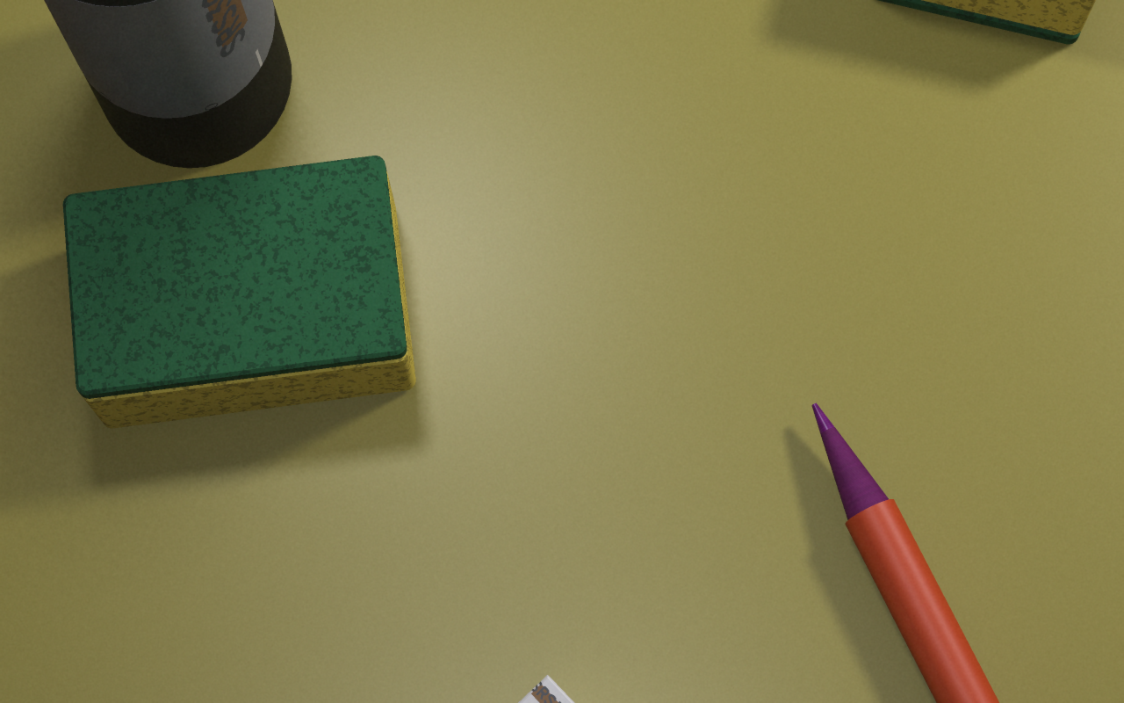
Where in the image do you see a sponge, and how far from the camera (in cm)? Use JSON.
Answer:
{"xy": [237, 292], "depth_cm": 66.2}

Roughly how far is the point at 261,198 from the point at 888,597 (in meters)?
0.212

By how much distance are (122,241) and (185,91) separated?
4.6 cm

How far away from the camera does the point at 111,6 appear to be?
605 millimetres

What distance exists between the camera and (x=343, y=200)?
66.9cm

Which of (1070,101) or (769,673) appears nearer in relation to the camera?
(769,673)

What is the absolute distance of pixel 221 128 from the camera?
69.3cm

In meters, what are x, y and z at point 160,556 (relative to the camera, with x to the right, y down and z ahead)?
(-0.117, 0.060, 0.680)

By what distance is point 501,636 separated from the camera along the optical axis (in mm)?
672

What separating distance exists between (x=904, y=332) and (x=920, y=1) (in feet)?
0.348

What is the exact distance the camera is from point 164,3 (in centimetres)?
60.9

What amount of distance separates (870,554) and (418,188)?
0.580 feet

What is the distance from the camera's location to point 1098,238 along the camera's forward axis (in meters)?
0.704

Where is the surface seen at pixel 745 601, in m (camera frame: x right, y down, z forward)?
(0.053, 0.072, 0.674)

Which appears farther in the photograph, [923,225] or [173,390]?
[923,225]

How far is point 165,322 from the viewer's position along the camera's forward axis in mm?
659

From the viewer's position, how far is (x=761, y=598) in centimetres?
67.4
